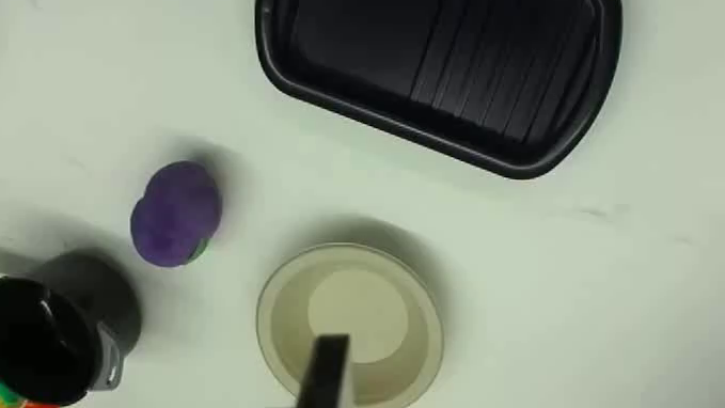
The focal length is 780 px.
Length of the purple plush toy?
about 9.0cm

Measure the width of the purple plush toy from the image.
about 6.1cm

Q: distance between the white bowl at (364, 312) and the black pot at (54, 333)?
about 26.2cm

